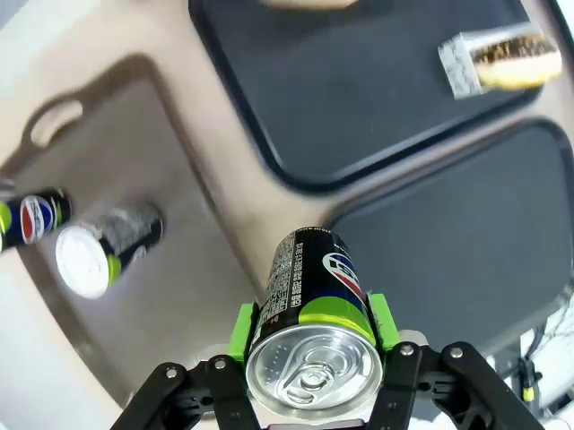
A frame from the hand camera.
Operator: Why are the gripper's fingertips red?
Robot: They aren't red, they're bright green.
Operator: How far into the scene is the small black Pepsi can at 314,296, counting from the camera, in centimetres? Leave out the unit.
Robot: 11.8
Operator: How far away does the spot at pixel 67,351 sit from the point where this was shot, in centimetres? Leave out the unit.
Robot: 38.4
Operator: I want to know how far the spot at pixel 78,132 is from the camera. (in centimetres) Leave out the unit.
Robot: 29.8
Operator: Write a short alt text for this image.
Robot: A robot gripper holds a Pepsi can above a table with several trays.
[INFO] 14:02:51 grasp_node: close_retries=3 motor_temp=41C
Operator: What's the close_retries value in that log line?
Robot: 3 retries
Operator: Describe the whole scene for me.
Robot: A black gripper with green fingertips is holding a black and lime-green Pepsi can over a light tabletop. Two more cans are at the left, on or next to a metallic tray with a handle hole. Two dark trays are on the right, and the upper one has a bun-like item with a dark topping in a wrapper.
